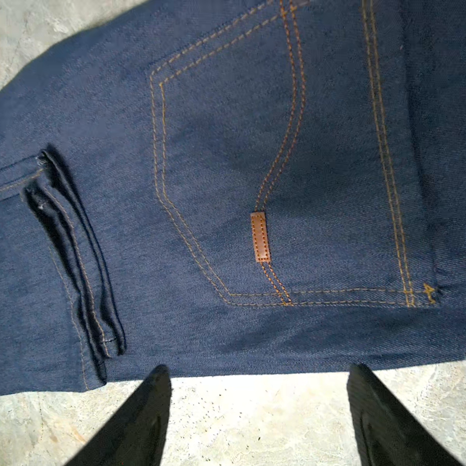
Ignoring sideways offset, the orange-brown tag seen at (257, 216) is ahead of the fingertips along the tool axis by 0.083 m.
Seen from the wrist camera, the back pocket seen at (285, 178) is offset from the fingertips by 0.018 m to the right.
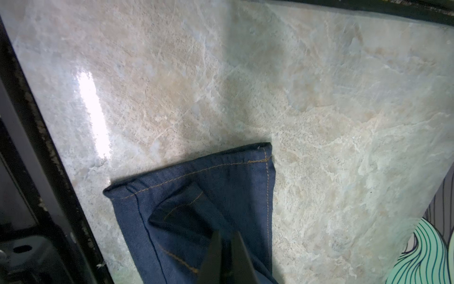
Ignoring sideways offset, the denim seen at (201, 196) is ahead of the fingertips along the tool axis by 0.059 m.
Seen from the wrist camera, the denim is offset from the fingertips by 0.023 m to the left.
